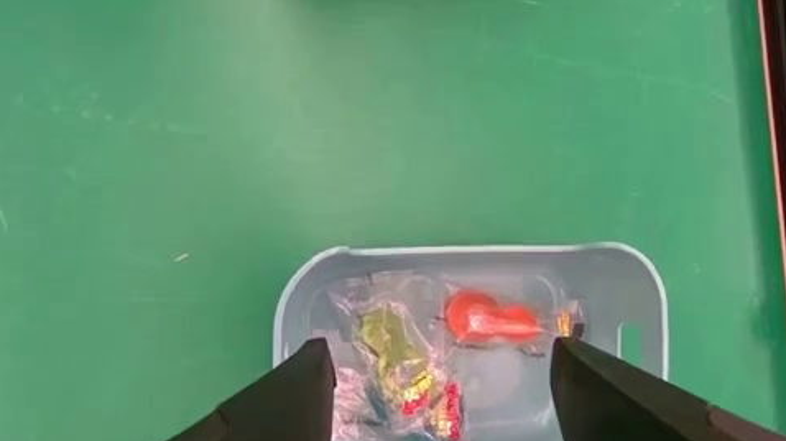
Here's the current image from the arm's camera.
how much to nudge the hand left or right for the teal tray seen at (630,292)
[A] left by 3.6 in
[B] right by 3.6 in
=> [B] right by 3.6 in
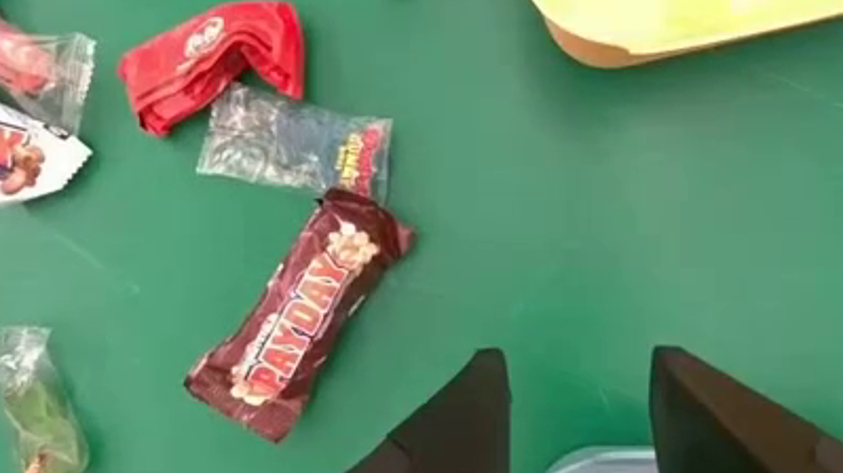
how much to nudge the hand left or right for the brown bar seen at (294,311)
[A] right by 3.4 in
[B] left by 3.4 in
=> [B] left by 3.4 in
